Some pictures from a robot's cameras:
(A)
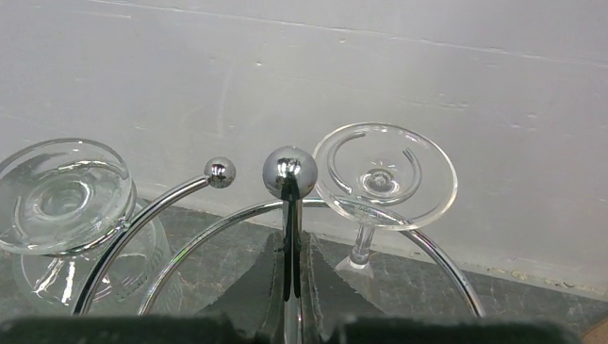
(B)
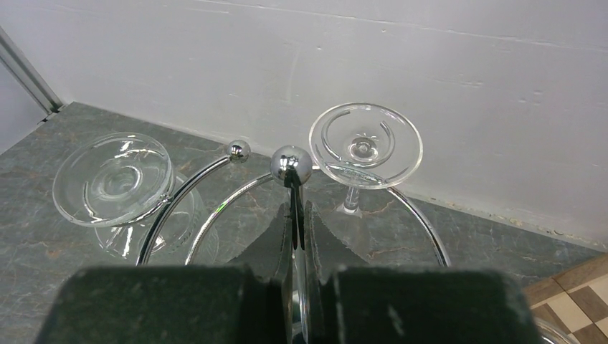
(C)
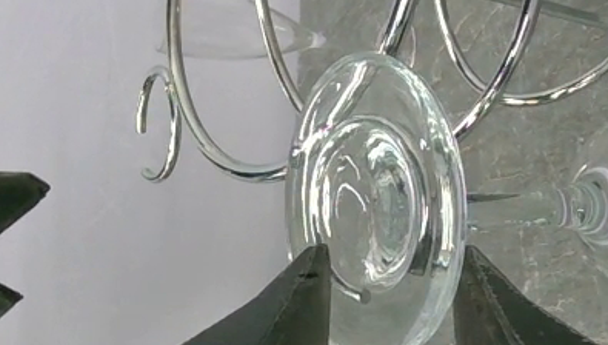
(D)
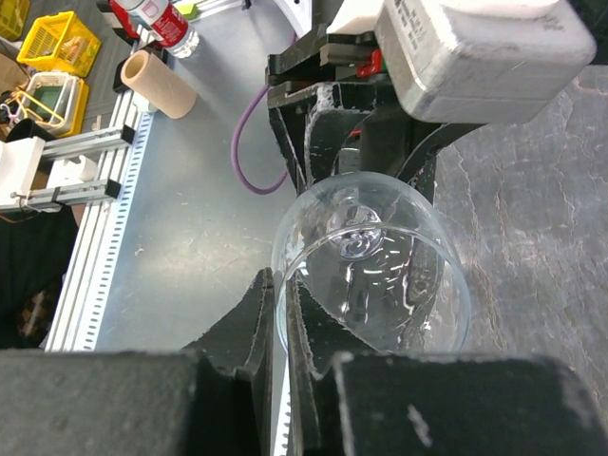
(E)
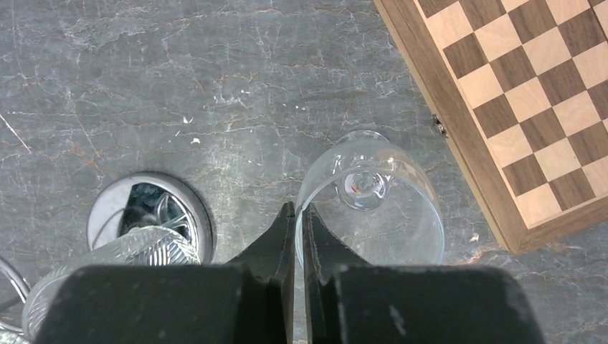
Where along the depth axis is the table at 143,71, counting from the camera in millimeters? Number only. 338
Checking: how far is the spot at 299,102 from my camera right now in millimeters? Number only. 323
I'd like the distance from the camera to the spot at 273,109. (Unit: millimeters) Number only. 327
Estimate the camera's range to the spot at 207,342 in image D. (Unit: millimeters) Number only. 81
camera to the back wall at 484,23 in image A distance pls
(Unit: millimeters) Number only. 300
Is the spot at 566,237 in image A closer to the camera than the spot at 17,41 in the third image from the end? yes
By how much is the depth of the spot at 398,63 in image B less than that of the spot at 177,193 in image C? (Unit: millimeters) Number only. 496
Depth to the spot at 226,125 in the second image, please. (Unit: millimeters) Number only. 523
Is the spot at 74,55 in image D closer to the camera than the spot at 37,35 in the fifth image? no
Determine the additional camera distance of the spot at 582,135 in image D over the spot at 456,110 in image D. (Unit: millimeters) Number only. 296
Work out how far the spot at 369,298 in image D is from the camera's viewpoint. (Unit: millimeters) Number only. 184
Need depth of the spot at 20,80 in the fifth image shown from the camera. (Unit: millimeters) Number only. 357
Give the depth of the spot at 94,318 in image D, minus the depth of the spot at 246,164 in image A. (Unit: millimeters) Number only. 197
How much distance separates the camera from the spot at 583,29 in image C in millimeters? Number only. 397
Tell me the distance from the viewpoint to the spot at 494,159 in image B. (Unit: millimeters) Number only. 381
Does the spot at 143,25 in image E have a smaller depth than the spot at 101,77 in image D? yes
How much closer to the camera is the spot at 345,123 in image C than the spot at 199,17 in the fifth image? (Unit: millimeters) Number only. 164
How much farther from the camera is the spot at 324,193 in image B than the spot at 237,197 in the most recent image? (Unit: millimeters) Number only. 121
